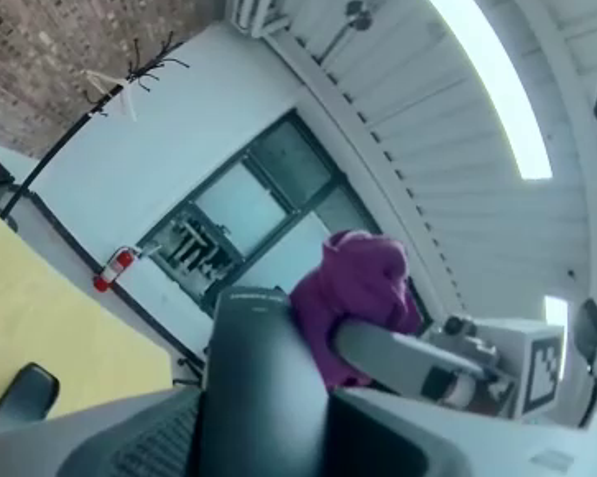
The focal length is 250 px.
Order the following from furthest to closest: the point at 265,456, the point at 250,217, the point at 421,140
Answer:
the point at 250,217
the point at 421,140
the point at 265,456

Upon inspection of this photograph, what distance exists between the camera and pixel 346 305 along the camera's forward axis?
0.456ft

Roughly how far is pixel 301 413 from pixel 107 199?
7.845 ft

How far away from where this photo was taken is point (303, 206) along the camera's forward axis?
9.016 feet

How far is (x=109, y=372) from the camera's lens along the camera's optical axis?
0.317 metres

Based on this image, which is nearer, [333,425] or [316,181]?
[333,425]

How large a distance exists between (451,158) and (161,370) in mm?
2395

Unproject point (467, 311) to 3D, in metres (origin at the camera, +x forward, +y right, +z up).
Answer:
(3.079, 2.386, -0.943)

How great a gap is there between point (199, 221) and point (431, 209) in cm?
242.1

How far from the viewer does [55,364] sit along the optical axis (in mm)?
224

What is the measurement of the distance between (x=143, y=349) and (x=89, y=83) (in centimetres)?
209.2

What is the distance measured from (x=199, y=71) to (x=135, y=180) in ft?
3.857

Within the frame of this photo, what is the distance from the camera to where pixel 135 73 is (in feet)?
4.077

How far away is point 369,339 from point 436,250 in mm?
3260

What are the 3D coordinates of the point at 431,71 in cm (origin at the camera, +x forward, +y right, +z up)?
(154.2, 96.0, 118.8)

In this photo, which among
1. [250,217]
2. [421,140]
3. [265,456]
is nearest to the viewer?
[265,456]

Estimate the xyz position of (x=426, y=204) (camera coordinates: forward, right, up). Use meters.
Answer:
(2.573, 1.371, 0.378)

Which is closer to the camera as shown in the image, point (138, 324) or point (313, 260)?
point (138, 324)

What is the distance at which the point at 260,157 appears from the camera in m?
2.571

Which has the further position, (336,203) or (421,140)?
(336,203)

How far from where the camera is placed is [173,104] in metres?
1.940

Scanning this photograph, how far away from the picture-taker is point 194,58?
1.973 metres

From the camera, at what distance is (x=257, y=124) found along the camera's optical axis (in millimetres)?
2247
